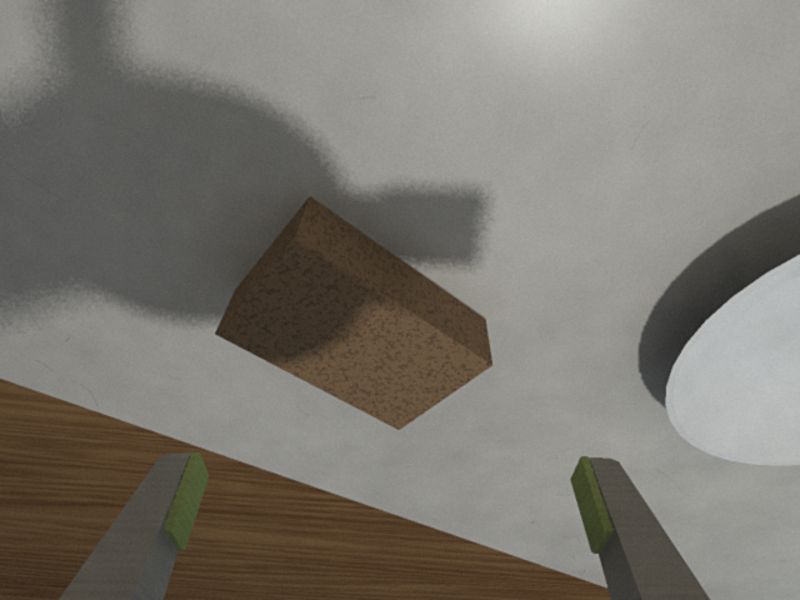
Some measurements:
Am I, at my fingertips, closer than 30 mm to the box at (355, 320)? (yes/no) no
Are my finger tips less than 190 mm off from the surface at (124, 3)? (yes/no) yes
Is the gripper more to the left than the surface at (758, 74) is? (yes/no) yes
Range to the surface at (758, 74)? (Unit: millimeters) 144 mm
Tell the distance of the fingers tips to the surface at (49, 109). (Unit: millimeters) 155 mm
